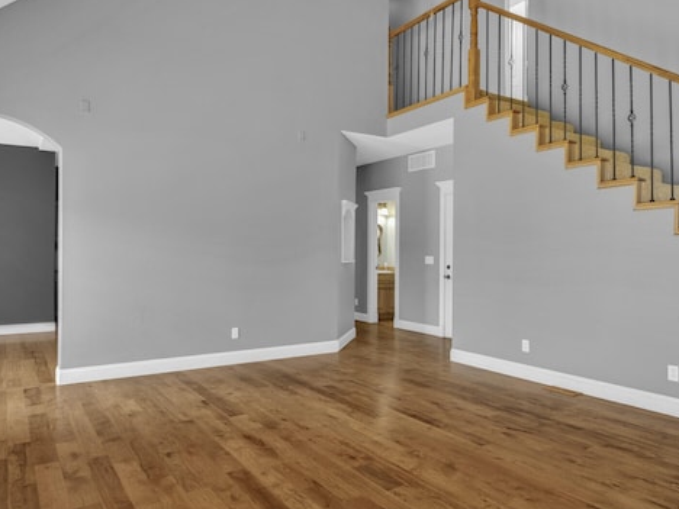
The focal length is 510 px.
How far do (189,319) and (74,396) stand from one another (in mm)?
1339

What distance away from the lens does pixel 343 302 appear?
21.6 ft

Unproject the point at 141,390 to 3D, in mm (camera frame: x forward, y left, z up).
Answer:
(4467, 1793, -1232)

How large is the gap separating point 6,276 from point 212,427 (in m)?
5.69

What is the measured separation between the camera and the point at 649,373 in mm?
4292

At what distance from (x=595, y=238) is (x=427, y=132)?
2.57 metres

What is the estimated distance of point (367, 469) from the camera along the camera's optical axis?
2.98 m

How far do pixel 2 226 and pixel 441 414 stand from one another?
698 centimetres

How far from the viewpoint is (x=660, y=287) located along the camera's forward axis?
4233 mm

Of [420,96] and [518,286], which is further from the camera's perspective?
[420,96]

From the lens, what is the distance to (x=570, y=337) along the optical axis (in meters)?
4.81

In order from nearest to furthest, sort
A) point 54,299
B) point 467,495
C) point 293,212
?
1. point 467,495
2. point 293,212
3. point 54,299

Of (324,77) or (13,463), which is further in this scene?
(324,77)

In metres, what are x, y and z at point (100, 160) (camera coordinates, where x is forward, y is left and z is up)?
(4.73, 2.30, 0.91)

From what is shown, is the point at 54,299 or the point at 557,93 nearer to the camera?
the point at 557,93

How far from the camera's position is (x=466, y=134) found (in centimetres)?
572

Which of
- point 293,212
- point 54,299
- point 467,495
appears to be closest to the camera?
point 467,495

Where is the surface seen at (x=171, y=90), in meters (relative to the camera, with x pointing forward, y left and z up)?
(5.13, 1.74, 1.69)

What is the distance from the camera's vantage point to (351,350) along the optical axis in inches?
253

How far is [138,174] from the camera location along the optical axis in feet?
16.2

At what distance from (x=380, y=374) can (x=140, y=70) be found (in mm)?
3927

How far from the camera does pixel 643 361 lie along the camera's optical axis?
14.2 ft

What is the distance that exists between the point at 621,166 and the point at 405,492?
12.2ft
